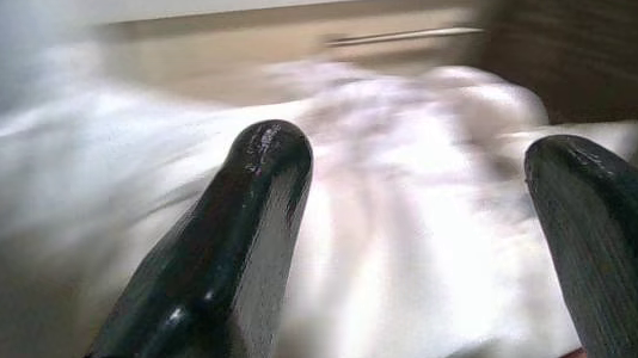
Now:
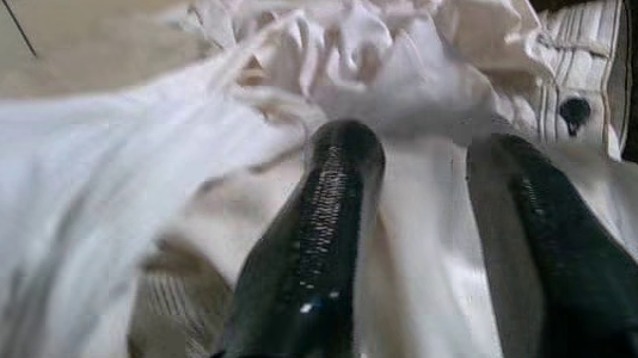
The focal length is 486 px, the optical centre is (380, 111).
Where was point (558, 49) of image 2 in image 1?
hidden
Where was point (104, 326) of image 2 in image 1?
[151, 216]
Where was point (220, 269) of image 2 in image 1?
hidden
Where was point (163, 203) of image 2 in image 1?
[205, 164]
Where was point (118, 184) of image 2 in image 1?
[187, 148]
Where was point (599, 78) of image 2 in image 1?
hidden
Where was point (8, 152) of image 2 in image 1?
[142, 115]
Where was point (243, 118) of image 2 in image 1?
hidden
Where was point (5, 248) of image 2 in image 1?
[122, 163]
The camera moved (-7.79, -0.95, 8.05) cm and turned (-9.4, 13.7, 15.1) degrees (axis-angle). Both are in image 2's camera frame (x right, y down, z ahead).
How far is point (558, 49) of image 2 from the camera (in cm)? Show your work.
In image 1: hidden, so can't triangulate
Depth by eye ≈ 34.3 cm
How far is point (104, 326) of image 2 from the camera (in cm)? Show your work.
In image 1: (151, 216)
Lens distortion: small
Corrected for the turn = (151, 216) rotated by (9.4, -13.7, -15.1) degrees = (32, 223)
Shift in y = 223 - 326 = -103 px
Pixels from centre = 223 - 111 = 112 px
Depth = (focal length · move down - pixels from centre · move ahead) / shift = (486 · (-0.95) - 112 · 8.05) / (-103) = (-461.7 - 901.6) / (-103) = -1363.3 / (-103) = 13.2 cm
